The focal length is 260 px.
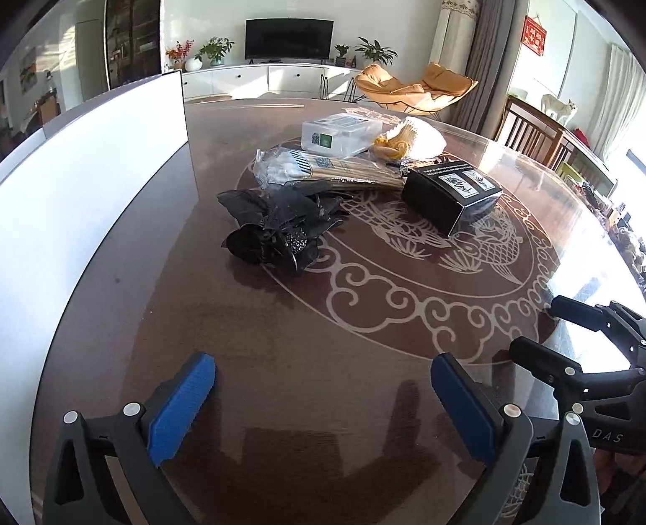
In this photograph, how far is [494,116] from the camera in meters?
1.687

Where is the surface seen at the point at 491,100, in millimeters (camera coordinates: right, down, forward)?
(1533, -1528, 1648)

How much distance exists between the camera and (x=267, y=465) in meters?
0.082

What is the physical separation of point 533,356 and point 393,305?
0.315ft

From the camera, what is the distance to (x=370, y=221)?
0.194 m

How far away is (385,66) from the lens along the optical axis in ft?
6.705

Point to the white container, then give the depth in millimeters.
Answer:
(336, 135), 233 millimeters

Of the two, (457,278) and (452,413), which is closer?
(452,413)

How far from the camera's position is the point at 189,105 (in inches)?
16.21

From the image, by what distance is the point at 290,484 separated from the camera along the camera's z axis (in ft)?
0.255

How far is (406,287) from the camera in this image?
0.509ft

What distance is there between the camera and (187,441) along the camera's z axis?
8.3cm

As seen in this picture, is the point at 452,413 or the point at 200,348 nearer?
the point at 452,413

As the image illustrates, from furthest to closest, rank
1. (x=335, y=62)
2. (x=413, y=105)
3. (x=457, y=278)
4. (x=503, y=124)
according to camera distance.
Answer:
(x=335, y=62) > (x=503, y=124) > (x=413, y=105) > (x=457, y=278)

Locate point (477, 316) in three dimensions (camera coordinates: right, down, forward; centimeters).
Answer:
(10.2, 3.4, 14.6)

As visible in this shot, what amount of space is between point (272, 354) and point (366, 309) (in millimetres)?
57

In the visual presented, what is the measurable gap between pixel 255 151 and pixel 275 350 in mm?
222

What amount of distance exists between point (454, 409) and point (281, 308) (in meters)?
0.098
